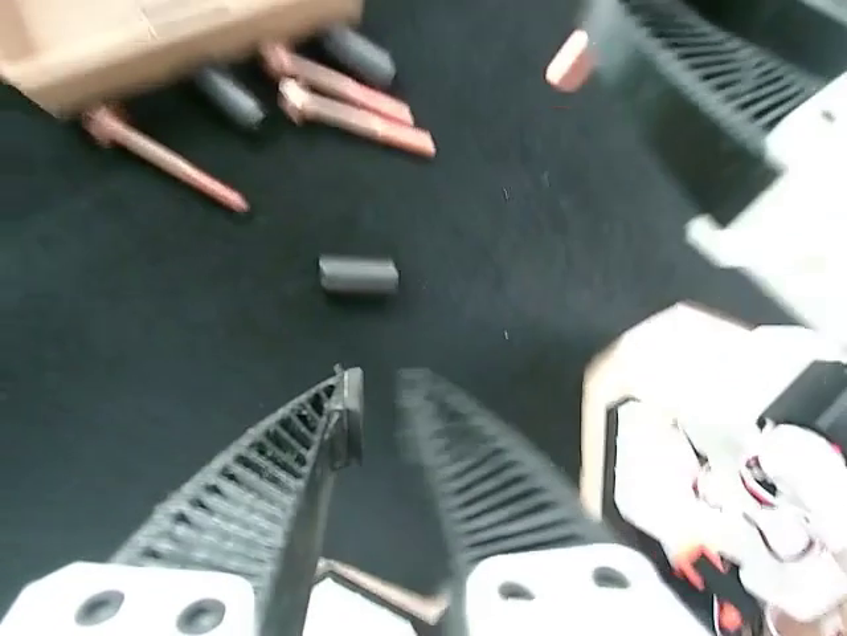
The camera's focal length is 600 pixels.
> What's the grasp width for the lone sleeve at pixel <359, 274>?
1.8cm
> I need the length of the lone sleeve at pixel <359, 274>.
3.9cm
> What depth would a depth sensor at the camera report for the lone sleeve at pixel <359, 274>?
29.2cm
